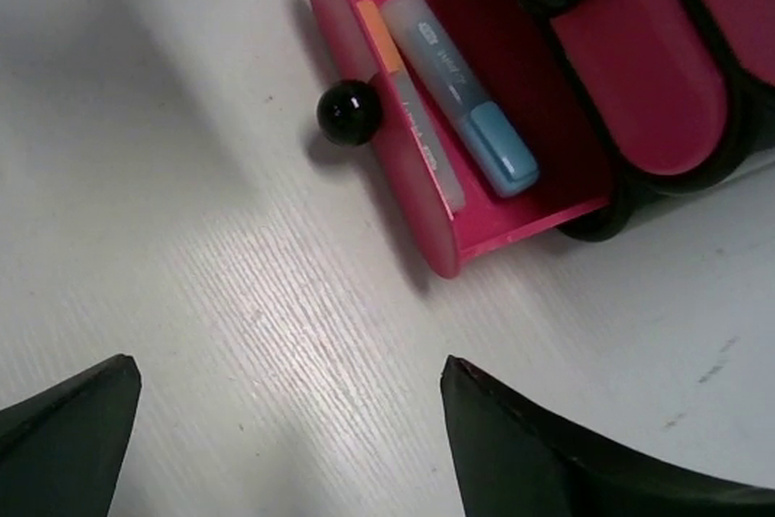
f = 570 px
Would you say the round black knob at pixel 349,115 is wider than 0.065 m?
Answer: no
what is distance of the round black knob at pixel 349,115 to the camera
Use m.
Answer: 0.256
